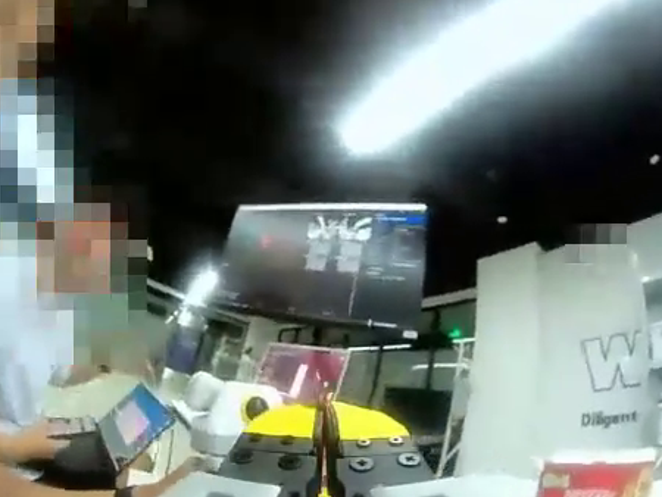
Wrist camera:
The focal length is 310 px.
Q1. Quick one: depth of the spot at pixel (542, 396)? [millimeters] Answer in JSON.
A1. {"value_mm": 1976}

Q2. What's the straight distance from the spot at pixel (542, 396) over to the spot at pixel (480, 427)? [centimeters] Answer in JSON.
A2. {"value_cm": 60.9}

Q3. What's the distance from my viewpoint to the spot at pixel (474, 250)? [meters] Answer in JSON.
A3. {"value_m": 2.948}

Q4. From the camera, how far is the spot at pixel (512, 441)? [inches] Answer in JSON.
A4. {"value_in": 73.3}

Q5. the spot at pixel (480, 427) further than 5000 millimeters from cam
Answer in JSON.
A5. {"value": false}

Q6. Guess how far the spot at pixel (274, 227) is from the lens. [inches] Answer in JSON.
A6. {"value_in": 36.1}

